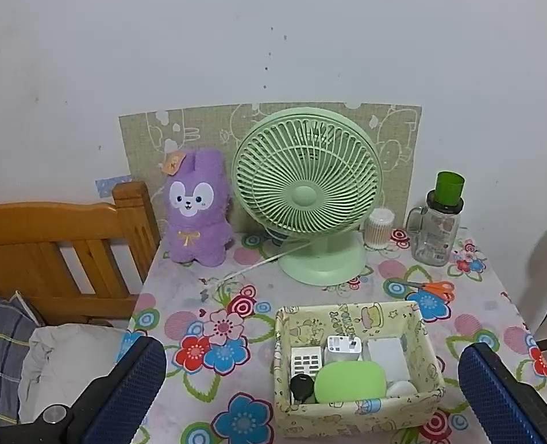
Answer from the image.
(1) Work out how much farther the purple plush at (197, 211) lies from the camera than the white keypad block at (306, 360) does.
Solution: 7.0 inches.
(2) Which of the spot at (536, 291) or the green oval case at (350, 383) is the shorter distance from the camera?
Solution: The green oval case at (350, 383).
(3) How long would a straight line from the white charger at (343, 349) to the green oval case at (350, 383) be?
Solution: 2.0 inches.
(4) How far apart, point to point, are the wooden bedframe at (36, 257) and the cotton-swab jar at (379, 229)?
Solution: 33.9 inches.
